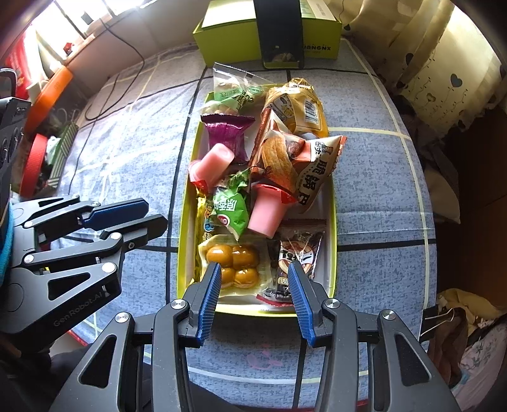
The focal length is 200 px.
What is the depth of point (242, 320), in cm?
19.0
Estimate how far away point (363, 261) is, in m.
0.184
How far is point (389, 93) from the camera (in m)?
0.410
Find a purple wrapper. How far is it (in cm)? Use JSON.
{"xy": [227, 133], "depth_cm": 19.7}
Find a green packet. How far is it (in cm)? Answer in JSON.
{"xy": [230, 212], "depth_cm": 17.7}
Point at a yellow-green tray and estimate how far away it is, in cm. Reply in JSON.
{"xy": [182, 222], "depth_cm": 19.8}
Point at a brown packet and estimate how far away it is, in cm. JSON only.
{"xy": [298, 254], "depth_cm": 18.5}
